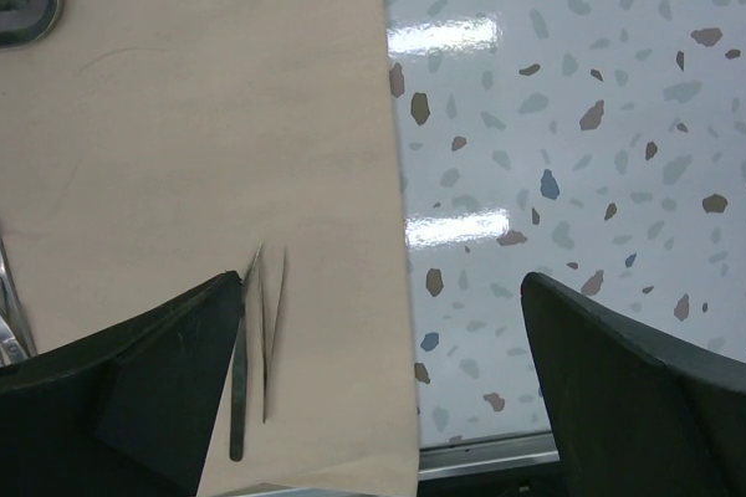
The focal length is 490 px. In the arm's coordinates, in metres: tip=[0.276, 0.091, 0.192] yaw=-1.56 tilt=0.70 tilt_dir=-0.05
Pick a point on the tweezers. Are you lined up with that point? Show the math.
Tweezers: pixel (241, 398)
Where the gripper would land if lowered vertically: (368, 206)
Error right in the picture ≈ -0.090 m
Error up in the picture ≈ -0.138 m
Picture right, in the arm's axes = (cos(yaw), sin(yaw)) = (cos(-1.56), sin(-1.56)) = (0.011, -1.000)
Picture up, in the arm's axes = (-sin(yaw), cos(yaw)) = (1.000, 0.011)
Move = error right × picture right + error up × picture up = -0.090 × (0.011, -1.000) + (-0.138) × (1.000, 0.011) = (-0.139, 0.088) m
Goal = tip + move = (0.276, 0.091) + (-0.139, 0.088) = (0.137, 0.179) m
Length of the move = √((-0.139)² + 0.088²) = 0.165 m
Lined up (within 0.02 m)? 0.165 ≥ 0.02, so no
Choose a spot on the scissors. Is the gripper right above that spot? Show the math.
Scissors: pixel (4, 329)
Where the gripper would land if lowered vertically: (368, 206)
Error right in the picture ≈ -0.244 m
Error up in the picture ≈ -0.082 m
Picture right, in the arm's axes = (cos(yaw), sin(yaw)) = (cos(-1.56), sin(-1.56)) = (0.011, -1.000)
Picture up, in the arm's axes = (-sin(yaw), cos(yaw)) = (1.000, 0.011)
Move = error right × picture right + error up × picture up = -0.244 × (0.011, -1.000) + (-0.082) × (1.000, 0.011) = (-0.085, 0.243) m
Goal = tip + move = (0.276, 0.091) + (-0.085, 0.243) = (0.191, 0.334) m
Length of the move = √((-0.085)² + 0.243²) = 0.257 m
Lined up (within 0.02 m)? 0.257 ≥ 0.02, so no
